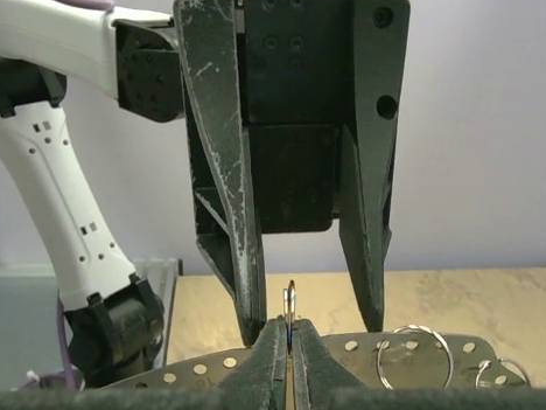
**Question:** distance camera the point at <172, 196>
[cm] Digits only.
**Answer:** 79.5

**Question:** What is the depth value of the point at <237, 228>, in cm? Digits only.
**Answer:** 16.8

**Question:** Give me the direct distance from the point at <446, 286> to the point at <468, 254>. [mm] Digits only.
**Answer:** 113

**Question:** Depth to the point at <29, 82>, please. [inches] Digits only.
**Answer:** 18.5

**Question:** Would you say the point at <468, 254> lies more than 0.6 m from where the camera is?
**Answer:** yes

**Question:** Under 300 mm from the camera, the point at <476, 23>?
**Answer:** no

